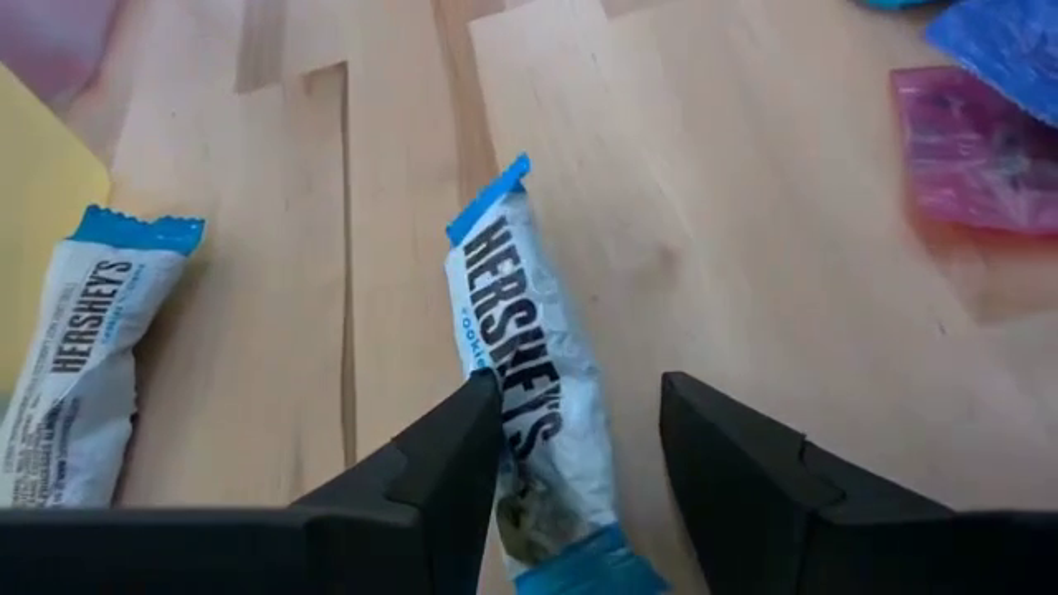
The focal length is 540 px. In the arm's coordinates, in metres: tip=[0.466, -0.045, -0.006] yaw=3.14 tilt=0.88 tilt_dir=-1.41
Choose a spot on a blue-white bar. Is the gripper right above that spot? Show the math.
Blue-white bar: pixel (526, 356)
Spot straight below the gripper: (583, 396)
Gap right in the picture: about -0.007 m
Gap up in the picture: about 0.000 m
Picture right, in the arm's axes = (cos(yaw), sin(yaw)) = (cos(3.14), sin(3.14)) = (-1.000, 0.002)
Picture up, in the arm's axes = (-sin(yaw), cos(yaw)) = (-0.002, -1.000)
Move = gap right * picture right + gap up * picture up = -0.007 * (-1.000, 0.002) + 0.000 * (-0.002, -1.000) = (0.007, 0.000) m
Goal = tip + move = (0.466, -0.045) + (0.007, 0.000) = (0.473, -0.045) m
Distance to move = sqrt(0.007^2 + 0.000^2) = 0.007 m
Lined up (within 0.02 m)? 0.007 < 0.02, so yes
